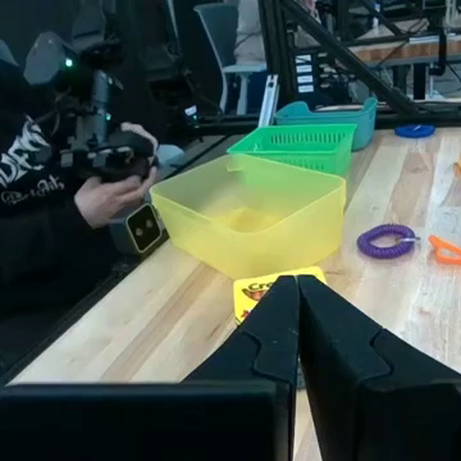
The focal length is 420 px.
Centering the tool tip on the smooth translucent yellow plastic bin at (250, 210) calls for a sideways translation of 28 mm left.
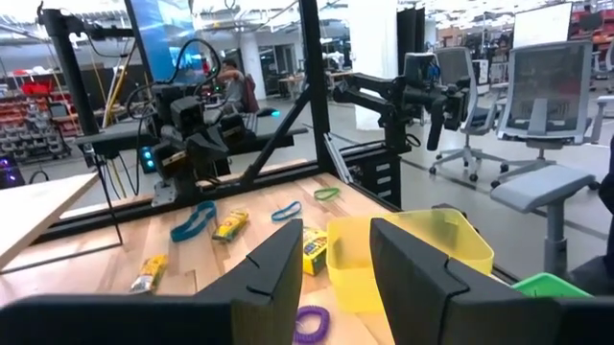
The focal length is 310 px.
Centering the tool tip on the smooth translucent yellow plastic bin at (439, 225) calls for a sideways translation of 179 mm right.
